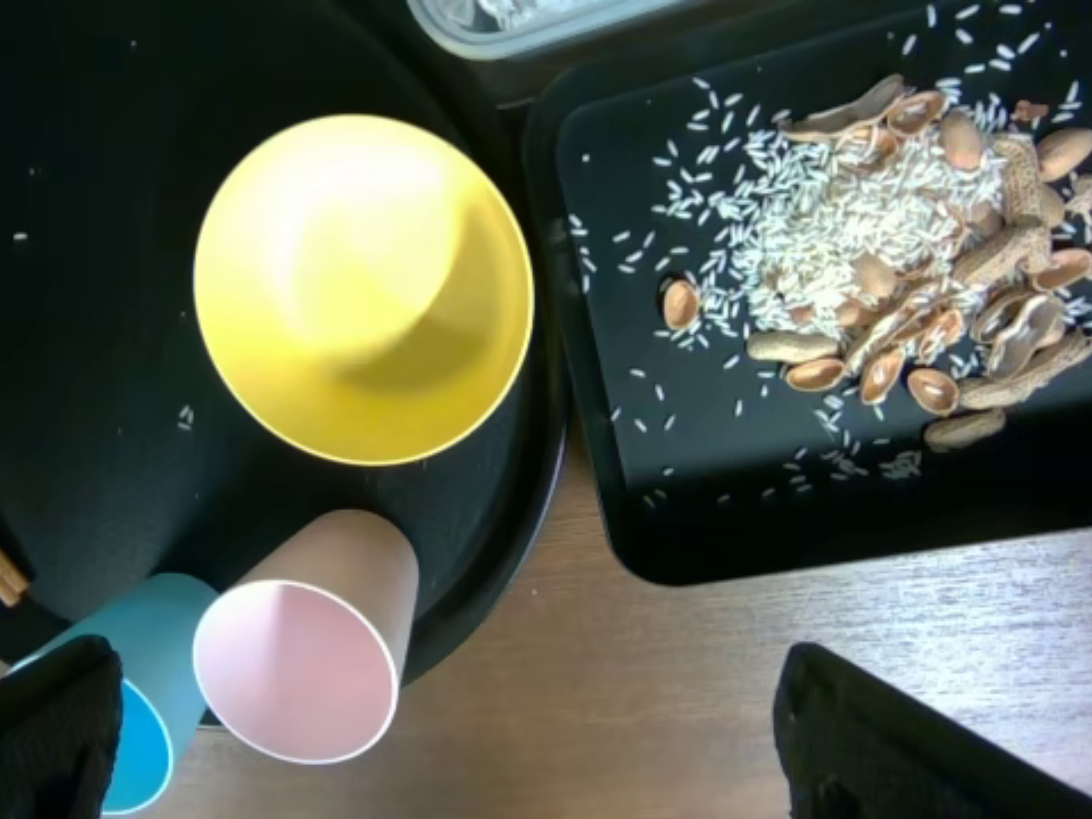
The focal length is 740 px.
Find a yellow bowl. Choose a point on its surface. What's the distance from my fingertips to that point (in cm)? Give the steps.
Where the fingertips would meet: pixel (442, 679), depth ≈ 9.5 cm
Yellow bowl: pixel (362, 274), depth ≈ 29.4 cm
Ahead = object depth - fingertip depth = 29.4 - 9.5 = 19.9 cm
Right of the fingertips ≈ -3.2 cm
Down from the fingertips ≈ -8.8 cm
Straight-line distance = √(ahead² + right² + down²) = √(19.9² + (-3.2)² + (-8.8)²) = 22.0 cm
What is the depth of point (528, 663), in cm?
34.5
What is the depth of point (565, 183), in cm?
27.8
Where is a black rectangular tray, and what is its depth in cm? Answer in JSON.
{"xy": [1065, 474], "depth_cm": 27.0}
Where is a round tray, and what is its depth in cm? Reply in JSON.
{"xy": [7, 137], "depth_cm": 30.8}
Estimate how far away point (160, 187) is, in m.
0.303
